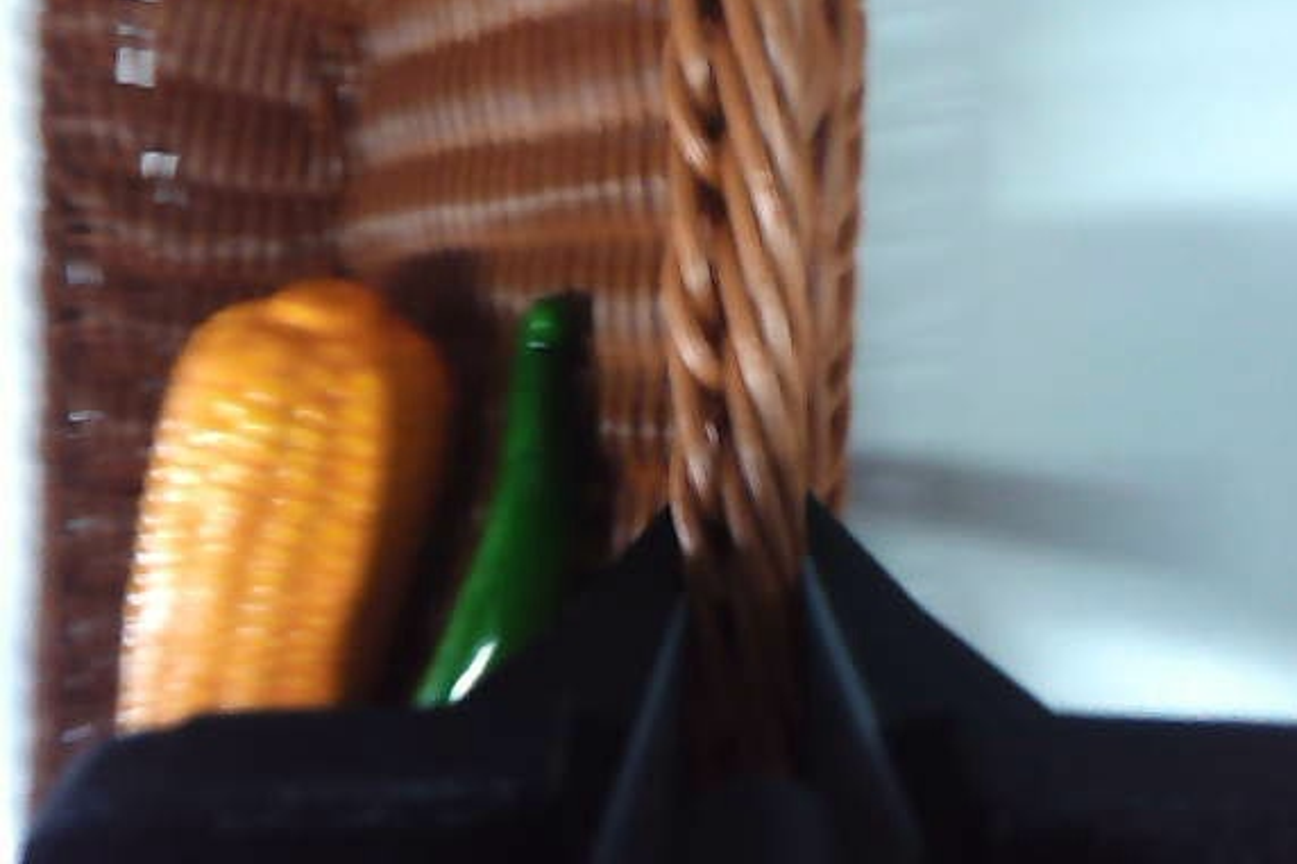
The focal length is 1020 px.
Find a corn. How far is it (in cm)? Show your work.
Location: (275, 502)
Opposite edges: (144, 491), (420, 540)
Size in the image = sqrt((420 - 144)**2 + (540 - 491)**2) = 280 px
Actual size ~ 5.4 cm
Distance = focal length * actual size / size in the image = 1020 * 5.4 / 280 = 19.7 cm
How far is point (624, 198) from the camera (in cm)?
20.7
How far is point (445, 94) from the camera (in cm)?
23.6
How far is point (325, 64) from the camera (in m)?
0.254
